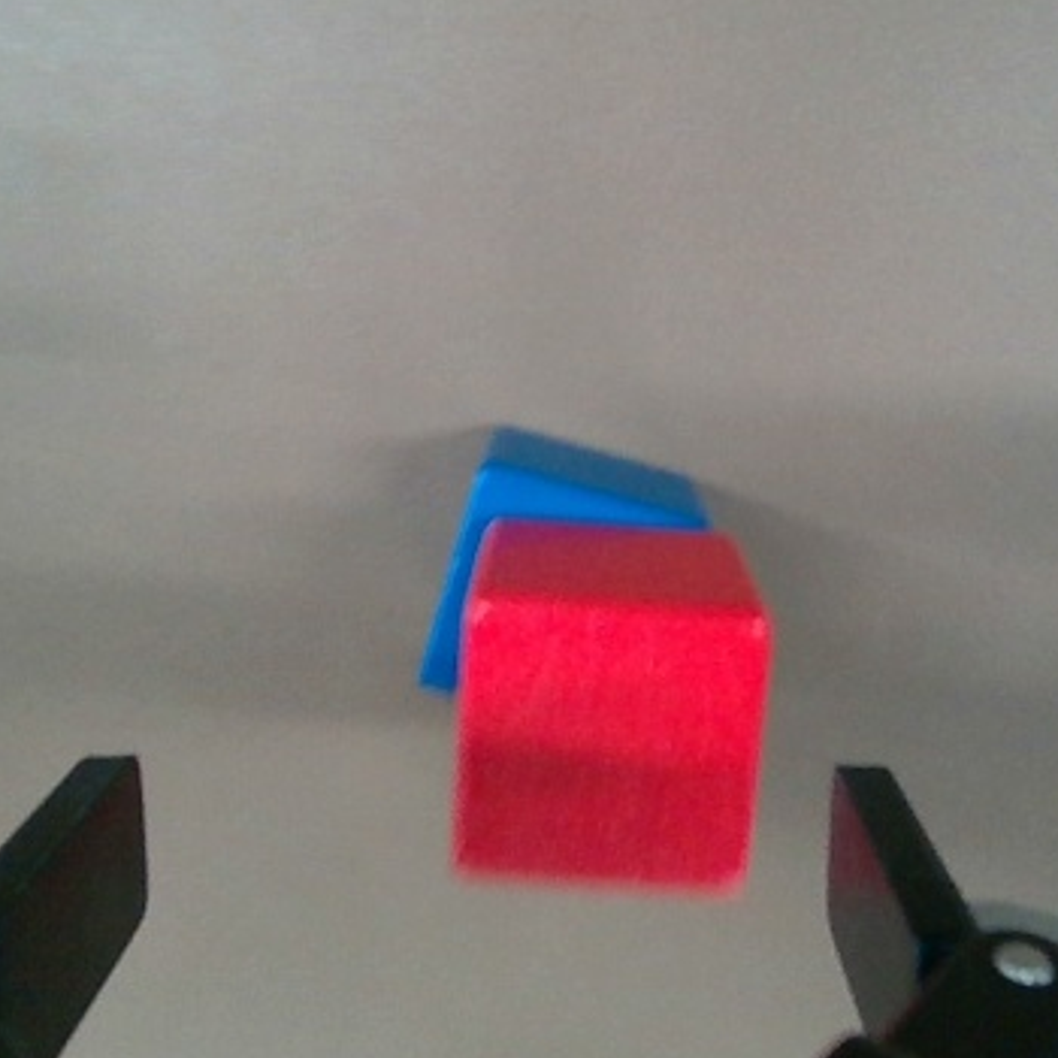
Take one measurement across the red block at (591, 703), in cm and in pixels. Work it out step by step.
Physical size: about 4.5 cm
Edge pixels: (460, 695), (761, 715)
Size in the image = sqrt((761 - 460)^2 + (715 - 695)^2) = 302 px
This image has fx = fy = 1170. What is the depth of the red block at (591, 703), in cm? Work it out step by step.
Depth = focal length * physical size / size in the image = 1170 * 4.5 / 302 = 17.4 cm
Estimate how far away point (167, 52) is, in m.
0.269
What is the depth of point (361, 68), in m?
0.269
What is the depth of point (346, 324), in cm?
27.5
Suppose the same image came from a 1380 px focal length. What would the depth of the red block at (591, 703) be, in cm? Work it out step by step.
Depth = focal length * physical size / size in the image = 1380 * 4.5 / 302 = 20.6 cm
